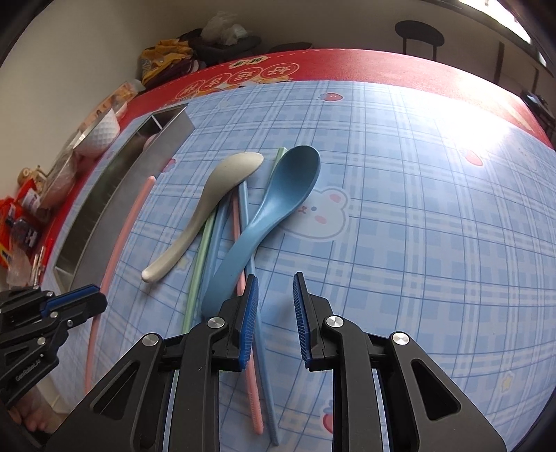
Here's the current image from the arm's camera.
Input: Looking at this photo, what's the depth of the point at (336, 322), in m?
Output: 0.077 meters
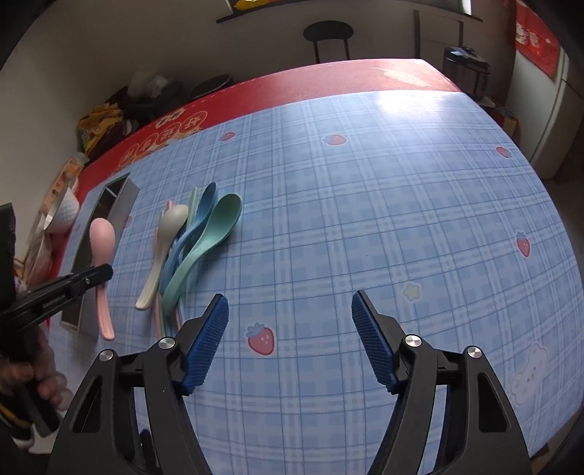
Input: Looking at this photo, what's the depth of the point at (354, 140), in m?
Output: 0.261 meters
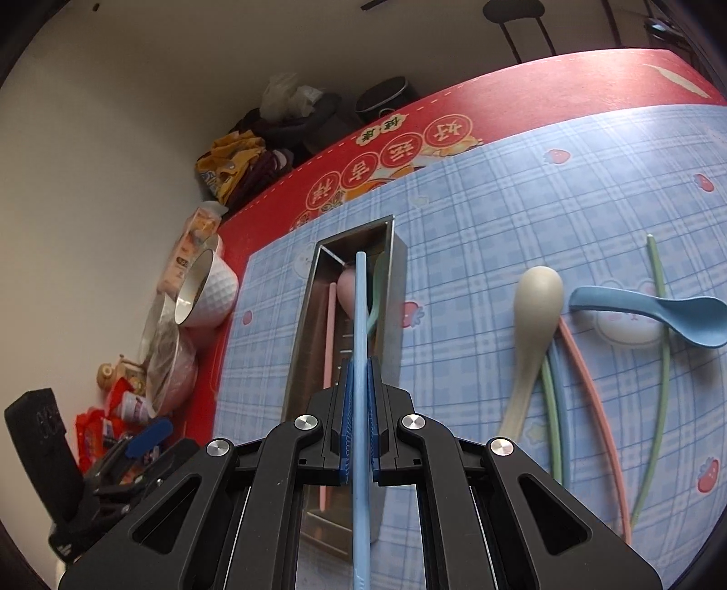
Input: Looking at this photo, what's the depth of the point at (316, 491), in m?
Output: 0.213 meters
